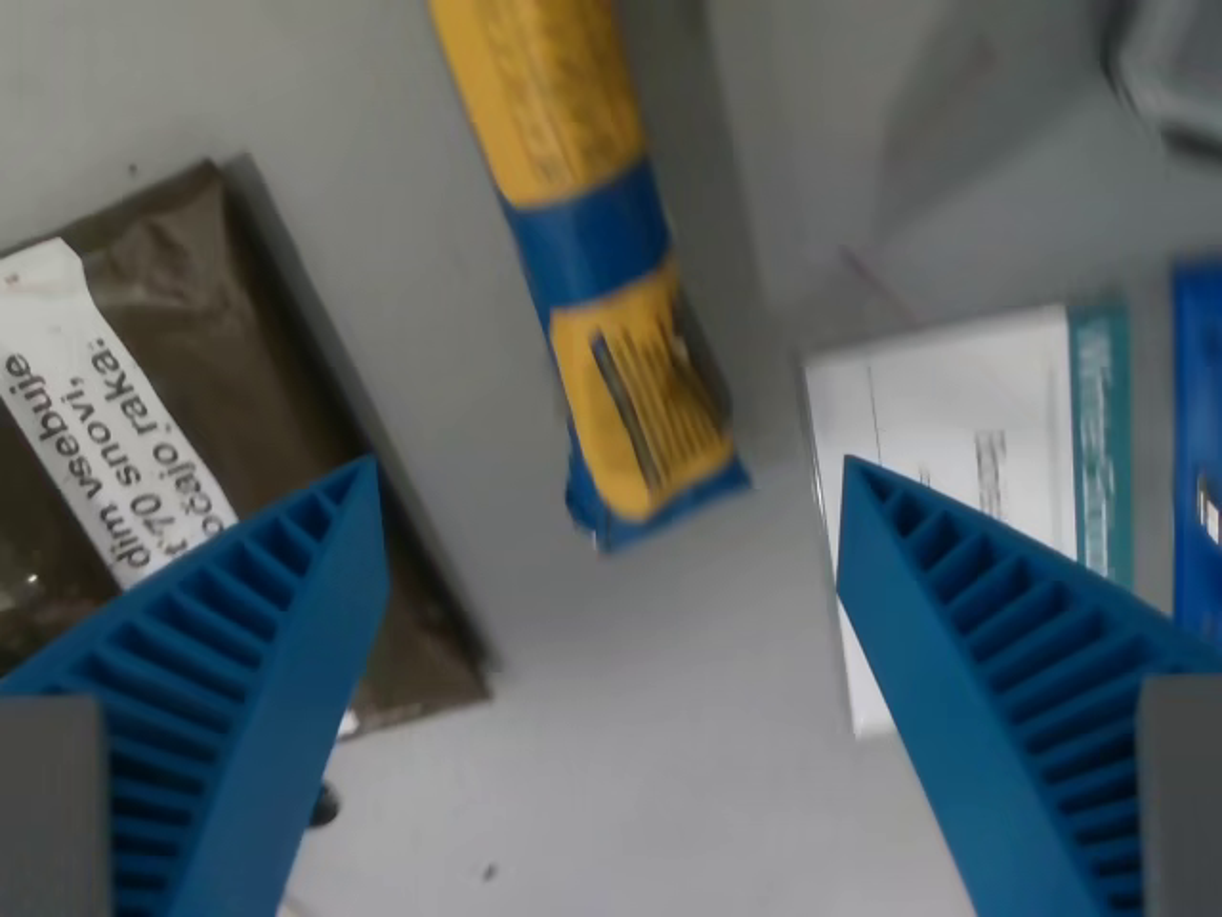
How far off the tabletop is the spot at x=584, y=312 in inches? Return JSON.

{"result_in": 1.3}

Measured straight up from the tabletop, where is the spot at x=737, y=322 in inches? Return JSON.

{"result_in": 0.0}

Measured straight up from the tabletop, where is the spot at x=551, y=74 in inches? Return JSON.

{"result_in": 1.4}

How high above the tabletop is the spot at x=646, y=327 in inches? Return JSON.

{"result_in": 1.2}

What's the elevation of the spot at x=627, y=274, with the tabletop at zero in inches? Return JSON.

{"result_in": 1.2}

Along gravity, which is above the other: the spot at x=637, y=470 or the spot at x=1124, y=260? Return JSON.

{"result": "spot at x=637, y=470"}

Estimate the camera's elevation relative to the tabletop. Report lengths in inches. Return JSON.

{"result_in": 10.1}

